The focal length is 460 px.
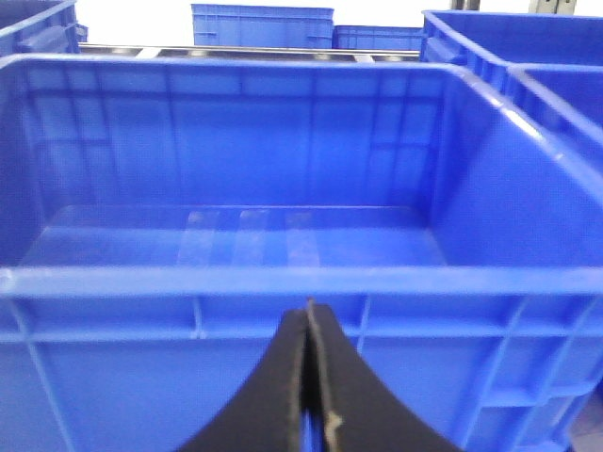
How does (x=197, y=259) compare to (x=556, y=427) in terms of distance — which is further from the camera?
(x=197, y=259)

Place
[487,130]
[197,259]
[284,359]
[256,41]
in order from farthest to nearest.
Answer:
[256,41], [197,259], [487,130], [284,359]

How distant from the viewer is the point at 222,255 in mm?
447

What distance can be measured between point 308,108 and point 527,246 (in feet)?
0.787

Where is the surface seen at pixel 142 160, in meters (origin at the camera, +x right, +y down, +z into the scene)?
(-0.161, -0.056, 0.479)

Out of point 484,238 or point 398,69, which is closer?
point 484,238

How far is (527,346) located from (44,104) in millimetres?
446

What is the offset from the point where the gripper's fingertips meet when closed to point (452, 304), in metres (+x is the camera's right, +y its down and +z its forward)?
(0.061, 0.005, 0.076)

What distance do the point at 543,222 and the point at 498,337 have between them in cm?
12.0

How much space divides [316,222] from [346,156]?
7.7 cm

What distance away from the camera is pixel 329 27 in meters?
1.376

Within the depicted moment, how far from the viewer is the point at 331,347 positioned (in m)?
0.091

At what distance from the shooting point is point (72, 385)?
0.687 feet

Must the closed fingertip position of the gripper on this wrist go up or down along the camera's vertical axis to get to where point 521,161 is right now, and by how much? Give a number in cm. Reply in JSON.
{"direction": "up", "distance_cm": 6.9}

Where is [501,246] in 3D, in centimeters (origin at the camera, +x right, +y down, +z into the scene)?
(14.9, 2.3, 34.3)

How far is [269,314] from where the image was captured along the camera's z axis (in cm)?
19.1

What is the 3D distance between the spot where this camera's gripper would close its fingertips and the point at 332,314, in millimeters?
13

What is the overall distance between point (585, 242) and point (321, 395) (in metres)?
0.233

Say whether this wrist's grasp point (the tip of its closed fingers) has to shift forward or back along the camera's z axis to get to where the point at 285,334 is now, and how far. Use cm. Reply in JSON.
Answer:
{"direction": "back", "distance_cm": 1.9}

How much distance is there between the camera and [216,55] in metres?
1.076

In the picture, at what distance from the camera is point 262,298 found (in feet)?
0.609

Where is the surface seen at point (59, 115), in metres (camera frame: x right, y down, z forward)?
(-0.230, -0.096, 0.450)

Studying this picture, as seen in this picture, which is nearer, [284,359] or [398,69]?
[284,359]

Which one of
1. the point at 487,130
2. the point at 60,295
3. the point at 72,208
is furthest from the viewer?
the point at 72,208

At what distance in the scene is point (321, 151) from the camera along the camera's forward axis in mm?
483

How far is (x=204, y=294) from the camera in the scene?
0.597 feet

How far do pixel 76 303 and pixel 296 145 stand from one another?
325 mm
